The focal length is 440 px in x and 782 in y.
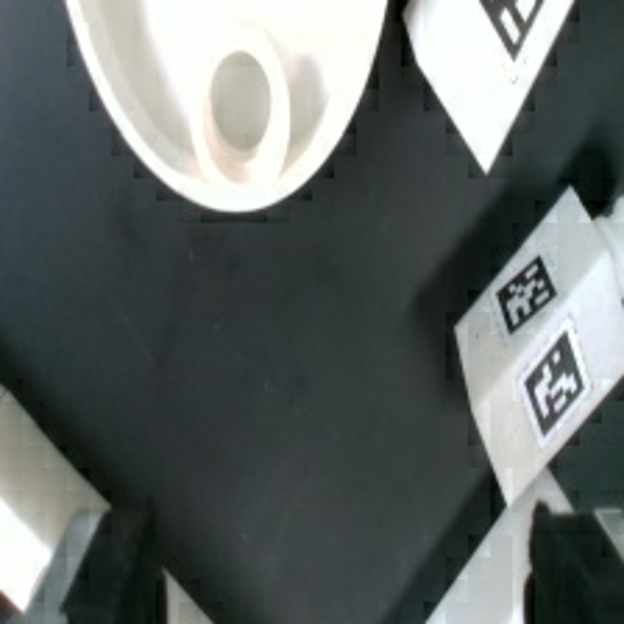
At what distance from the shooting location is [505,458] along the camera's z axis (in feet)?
0.603

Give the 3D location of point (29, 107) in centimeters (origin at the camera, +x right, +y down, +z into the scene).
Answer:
(-10.6, -4.2, 16.3)

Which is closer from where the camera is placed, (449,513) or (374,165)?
(374,165)

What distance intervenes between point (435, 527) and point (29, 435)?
0.192 meters

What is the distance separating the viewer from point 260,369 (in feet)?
0.650

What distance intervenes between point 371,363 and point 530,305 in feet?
0.224

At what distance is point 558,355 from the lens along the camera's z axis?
0.581ft

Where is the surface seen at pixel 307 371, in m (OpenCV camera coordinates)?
(-0.004, 0.017, 0.201)

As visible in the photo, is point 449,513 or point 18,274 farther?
point 449,513

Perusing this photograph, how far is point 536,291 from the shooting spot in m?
0.184

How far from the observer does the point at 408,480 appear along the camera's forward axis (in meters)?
0.222

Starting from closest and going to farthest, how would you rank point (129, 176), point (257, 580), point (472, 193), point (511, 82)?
point (511, 82) → point (129, 176) → point (472, 193) → point (257, 580)

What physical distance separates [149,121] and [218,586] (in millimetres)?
133

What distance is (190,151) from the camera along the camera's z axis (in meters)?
0.163

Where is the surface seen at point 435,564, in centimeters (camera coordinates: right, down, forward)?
(6.4, 7.7, 23.6)

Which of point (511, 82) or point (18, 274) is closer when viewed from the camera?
point (511, 82)

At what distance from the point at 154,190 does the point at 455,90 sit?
0.379 ft

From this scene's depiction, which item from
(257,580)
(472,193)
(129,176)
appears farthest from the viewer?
(257,580)

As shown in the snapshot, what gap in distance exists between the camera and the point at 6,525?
0.535 ft

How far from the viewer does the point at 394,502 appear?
22.4 centimetres

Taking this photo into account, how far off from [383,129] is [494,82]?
46 millimetres

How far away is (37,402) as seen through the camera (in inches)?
7.38

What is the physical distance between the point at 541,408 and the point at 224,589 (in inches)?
6.09
